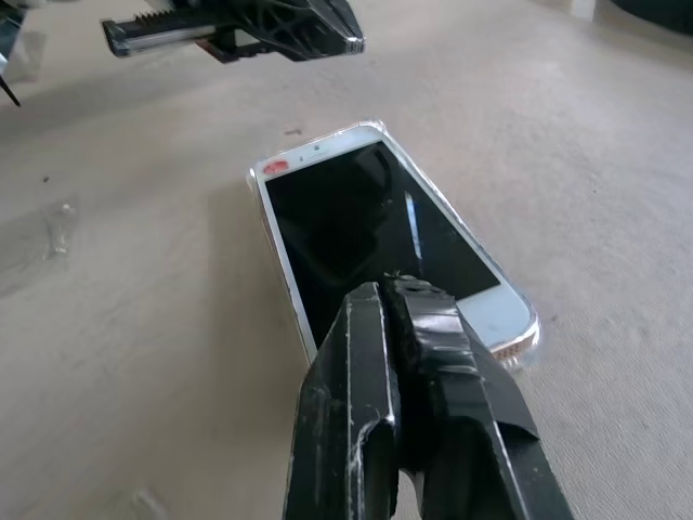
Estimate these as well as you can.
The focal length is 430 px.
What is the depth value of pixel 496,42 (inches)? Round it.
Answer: Relative to the camera, pixel 496,42 sits at a depth of 10 in.
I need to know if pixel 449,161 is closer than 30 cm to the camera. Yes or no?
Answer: Yes
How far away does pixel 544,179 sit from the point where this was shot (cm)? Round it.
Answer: Pixel 544,179 has a depth from the camera of 17 cm.
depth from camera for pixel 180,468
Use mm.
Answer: Seen from the camera, pixel 180,468 lies at a depth of 118 mm.
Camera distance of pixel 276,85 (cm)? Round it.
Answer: Along the camera's viewing axis, pixel 276,85 is 26 cm out.
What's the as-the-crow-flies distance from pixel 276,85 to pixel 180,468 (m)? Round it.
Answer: In the real scene, pixel 276,85 and pixel 180,468 are separated by 0.22 m, point to point.
